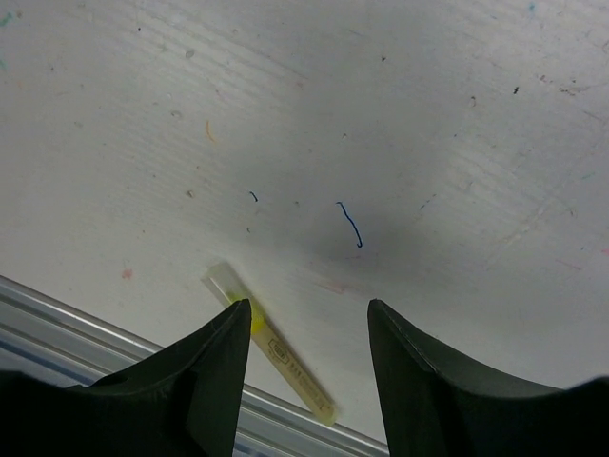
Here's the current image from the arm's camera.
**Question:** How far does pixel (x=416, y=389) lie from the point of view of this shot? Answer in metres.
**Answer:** 0.086 m

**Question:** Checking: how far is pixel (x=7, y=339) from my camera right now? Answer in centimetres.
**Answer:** 26.0 cm

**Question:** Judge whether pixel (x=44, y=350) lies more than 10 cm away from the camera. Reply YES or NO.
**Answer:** YES

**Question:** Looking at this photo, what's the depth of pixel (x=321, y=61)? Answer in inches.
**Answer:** 5.2 in

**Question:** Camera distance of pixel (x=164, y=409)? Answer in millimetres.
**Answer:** 64 mm

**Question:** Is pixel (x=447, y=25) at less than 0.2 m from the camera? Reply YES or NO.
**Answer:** YES

